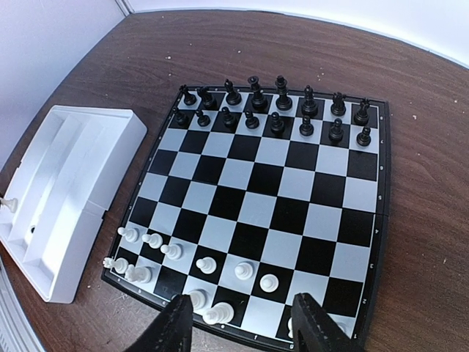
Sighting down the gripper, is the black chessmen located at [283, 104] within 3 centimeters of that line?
No

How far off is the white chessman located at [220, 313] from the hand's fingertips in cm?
The white chessman located at [220, 313] sits 12.0 centimeters from the gripper's fingertips.

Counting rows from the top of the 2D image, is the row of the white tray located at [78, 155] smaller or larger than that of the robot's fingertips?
The row number is smaller for the white tray located at [78, 155].

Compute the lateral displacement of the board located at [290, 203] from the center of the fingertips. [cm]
To line the gripper up with the board, it needs to move 4.7 centimeters right.

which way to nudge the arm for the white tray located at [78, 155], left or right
In the photo, the white tray is found to the left of the gripper.

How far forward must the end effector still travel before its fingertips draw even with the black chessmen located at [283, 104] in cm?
For the fingertips to be even with the black chessmen located at [283, 104], the arm must advance 21.7 centimeters.

